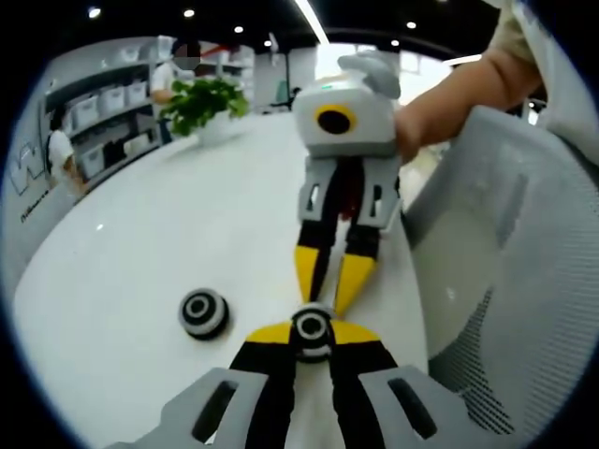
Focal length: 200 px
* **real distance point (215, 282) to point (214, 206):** 15 centimetres.
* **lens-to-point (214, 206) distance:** 28 centimetres.
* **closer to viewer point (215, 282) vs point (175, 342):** Point (175, 342).
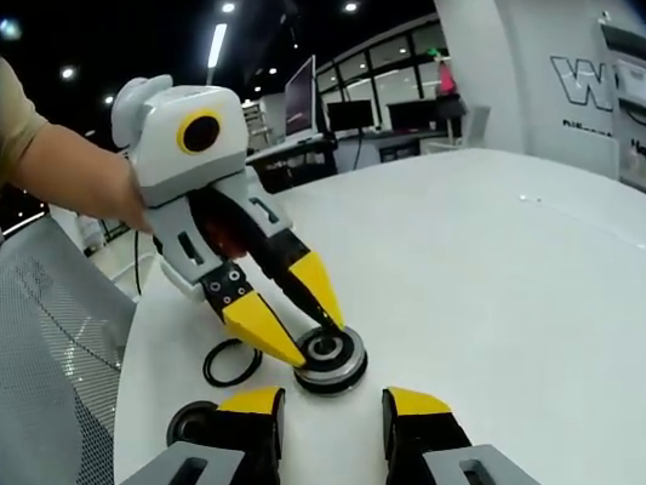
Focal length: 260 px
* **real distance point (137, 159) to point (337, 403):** 17 centimetres.
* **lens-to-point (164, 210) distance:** 14 centimetres.
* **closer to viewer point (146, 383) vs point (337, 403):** Point (337, 403).
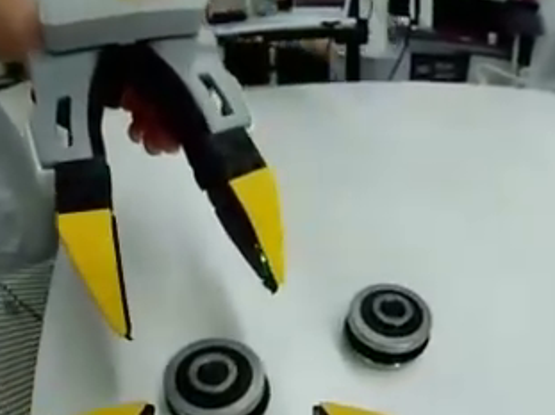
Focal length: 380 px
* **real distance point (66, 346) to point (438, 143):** 42 centimetres.
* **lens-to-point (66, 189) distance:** 12 centimetres.
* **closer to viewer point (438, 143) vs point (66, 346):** Point (66, 346).
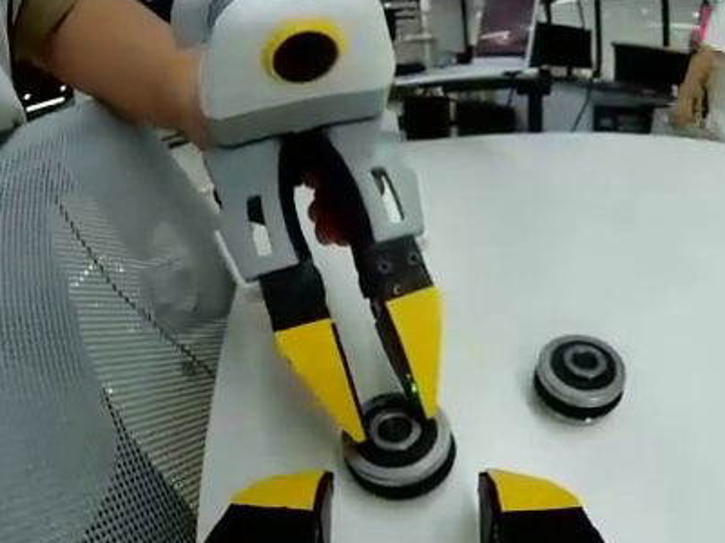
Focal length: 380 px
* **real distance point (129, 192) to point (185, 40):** 15 centimetres.
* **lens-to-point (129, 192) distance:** 23 centimetres.
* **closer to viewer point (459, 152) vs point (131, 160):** Point (131, 160).
